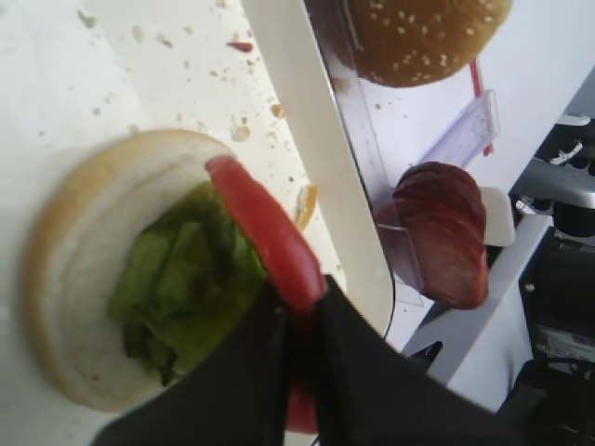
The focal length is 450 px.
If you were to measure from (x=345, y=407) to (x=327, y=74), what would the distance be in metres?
0.15

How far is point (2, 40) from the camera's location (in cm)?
12.3

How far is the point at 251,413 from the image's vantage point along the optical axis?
59mm

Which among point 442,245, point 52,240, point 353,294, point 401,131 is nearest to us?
point 52,240

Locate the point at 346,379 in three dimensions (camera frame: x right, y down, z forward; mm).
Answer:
(7, 27, 69)

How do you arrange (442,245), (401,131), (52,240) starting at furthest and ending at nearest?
1. (401,131)
2. (442,245)
3. (52,240)

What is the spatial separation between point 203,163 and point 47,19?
6.0cm

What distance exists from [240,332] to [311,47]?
0.413 ft

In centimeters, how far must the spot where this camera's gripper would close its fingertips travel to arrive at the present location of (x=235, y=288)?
2.9

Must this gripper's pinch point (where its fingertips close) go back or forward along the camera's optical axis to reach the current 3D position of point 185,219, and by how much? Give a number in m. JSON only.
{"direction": "forward", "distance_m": 0.024}

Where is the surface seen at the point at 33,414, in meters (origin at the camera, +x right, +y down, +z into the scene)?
(-0.080, 0.064, 0.137)

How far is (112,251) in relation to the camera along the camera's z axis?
0.447 feet

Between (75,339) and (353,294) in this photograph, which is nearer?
(75,339)

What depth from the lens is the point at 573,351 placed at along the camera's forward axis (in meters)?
0.38

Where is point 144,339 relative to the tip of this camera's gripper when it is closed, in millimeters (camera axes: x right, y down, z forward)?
(-49, 15, 23)

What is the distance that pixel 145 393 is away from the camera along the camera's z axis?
0.15 meters

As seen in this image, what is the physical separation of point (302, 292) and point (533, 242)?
35.1 cm

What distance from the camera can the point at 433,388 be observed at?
2.62 inches

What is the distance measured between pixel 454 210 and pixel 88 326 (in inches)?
6.40

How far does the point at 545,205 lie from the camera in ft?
3.08

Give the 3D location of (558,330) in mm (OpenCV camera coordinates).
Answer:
(214, 106, 378)

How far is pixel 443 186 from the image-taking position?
22.3 centimetres

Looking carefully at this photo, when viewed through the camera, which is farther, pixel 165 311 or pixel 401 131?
pixel 401 131

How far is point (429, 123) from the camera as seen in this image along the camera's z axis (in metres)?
0.30

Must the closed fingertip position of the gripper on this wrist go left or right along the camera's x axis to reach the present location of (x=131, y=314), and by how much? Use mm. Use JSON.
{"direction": "left", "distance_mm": 51}

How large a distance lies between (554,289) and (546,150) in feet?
2.46

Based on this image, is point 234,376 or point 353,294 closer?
point 234,376
